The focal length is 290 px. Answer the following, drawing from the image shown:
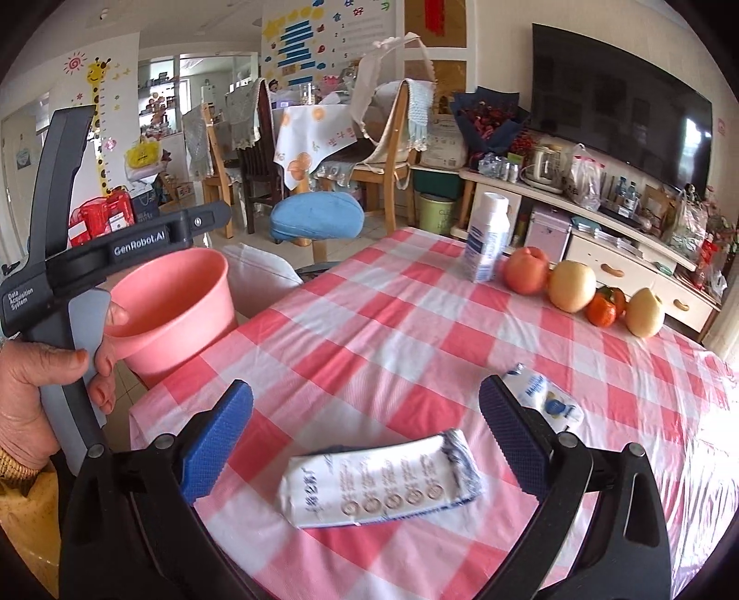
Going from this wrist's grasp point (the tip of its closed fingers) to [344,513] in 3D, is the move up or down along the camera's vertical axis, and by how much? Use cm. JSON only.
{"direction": "down", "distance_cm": 10.0}

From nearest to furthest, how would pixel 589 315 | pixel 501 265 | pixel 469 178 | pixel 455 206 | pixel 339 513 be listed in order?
1. pixel 339 513
2. pixel 589 315
3. pixel 501 265
4. pixel 469 178
5. pixel 455 206

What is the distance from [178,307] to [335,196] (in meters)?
0.526

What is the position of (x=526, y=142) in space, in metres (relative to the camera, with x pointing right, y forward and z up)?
(0.872, 1.175, 0.863)

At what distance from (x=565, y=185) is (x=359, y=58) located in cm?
148.6

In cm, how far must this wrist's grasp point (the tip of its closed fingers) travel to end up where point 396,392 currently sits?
13.8

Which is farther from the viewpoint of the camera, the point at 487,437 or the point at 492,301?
the point at 492,301

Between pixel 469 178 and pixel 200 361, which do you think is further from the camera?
pixel 469 178

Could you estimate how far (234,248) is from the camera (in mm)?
467

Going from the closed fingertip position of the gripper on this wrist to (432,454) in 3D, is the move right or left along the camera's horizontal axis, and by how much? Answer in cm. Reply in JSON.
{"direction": "right", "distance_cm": 4.7}

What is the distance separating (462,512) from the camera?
6.23 inches

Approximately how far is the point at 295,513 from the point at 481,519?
13.5cm

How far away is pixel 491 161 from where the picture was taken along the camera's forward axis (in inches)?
45.97

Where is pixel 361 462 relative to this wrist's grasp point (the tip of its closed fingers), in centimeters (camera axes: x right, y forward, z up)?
(-0.4, 4.3, -7.4)

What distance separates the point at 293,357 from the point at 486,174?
1337 mm

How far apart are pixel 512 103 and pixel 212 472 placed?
1.748 metres

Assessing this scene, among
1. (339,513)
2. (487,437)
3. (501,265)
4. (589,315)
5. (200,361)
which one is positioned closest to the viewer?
(339,513)

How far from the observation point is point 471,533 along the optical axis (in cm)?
14.3

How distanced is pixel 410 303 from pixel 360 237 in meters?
1.338

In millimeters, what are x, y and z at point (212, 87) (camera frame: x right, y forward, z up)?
(-2913, 3648, 4077)

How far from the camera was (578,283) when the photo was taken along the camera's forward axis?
12.60 inches

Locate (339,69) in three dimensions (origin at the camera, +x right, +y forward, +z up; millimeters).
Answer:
(-196, 1588, 1745)

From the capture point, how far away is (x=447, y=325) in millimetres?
334

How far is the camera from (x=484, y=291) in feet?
1.307

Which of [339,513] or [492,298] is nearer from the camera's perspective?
[339,513]

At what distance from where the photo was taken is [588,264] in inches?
42.61

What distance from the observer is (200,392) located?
240 millimetres
